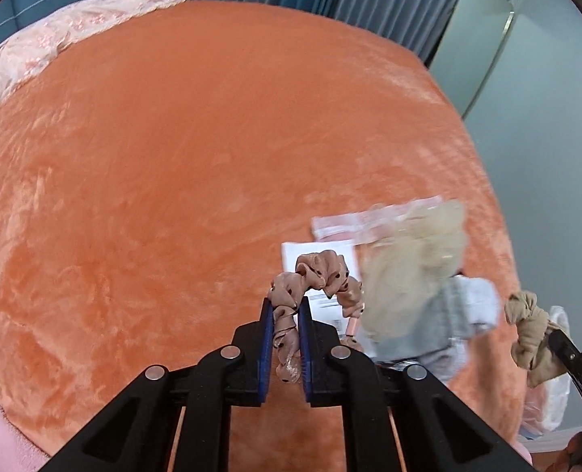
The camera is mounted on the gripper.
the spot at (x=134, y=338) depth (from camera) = 15.6 cm
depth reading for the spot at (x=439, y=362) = 16.0 cm
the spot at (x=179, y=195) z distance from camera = 23.3 cm
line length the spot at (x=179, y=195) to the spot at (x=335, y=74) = 45.0 cm
